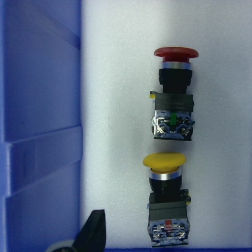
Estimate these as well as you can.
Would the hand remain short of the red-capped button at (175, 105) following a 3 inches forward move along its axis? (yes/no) no
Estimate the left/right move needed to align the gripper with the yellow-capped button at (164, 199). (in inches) left 0.5 inches
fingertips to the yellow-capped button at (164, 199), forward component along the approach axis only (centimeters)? 5.2 centimeters
